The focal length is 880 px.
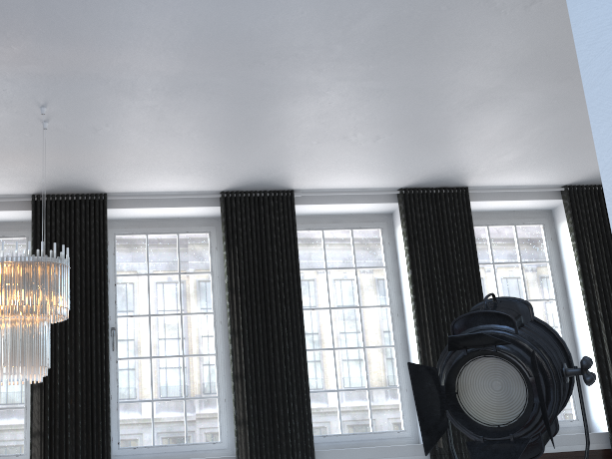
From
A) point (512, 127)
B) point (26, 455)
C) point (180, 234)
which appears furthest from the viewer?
point (180, 234)

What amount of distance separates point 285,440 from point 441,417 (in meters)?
4.96

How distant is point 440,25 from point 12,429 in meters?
4.59

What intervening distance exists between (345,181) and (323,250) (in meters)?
0.79

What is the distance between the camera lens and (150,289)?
7407 mm

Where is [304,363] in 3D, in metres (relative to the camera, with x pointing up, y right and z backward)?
(-1.06, -0.02, -7.11)

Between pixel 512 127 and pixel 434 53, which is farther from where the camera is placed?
pixel 512 127

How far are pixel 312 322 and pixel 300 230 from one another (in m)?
0.81

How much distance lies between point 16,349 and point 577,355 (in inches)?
202

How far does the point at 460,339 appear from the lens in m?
2.04

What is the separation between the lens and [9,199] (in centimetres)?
690

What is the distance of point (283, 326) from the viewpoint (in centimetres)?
714

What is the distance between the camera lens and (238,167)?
6.71 meters

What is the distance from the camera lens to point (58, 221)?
6.92m

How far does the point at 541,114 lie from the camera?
616 centimetres

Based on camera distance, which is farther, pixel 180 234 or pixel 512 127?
pixel 180 234

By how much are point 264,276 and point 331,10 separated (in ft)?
10.6

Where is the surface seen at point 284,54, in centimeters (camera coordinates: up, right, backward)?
(97, -12, -484)

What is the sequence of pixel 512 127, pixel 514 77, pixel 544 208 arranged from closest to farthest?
pixel 514 77, pixel 512 127, pixel 544 208

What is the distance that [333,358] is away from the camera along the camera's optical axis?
7.58 metres

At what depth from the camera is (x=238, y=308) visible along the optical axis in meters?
7.10

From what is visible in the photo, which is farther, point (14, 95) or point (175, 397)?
point (175, 397)

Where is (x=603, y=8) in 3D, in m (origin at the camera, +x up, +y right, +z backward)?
(0.71, 0.94, -2.86)
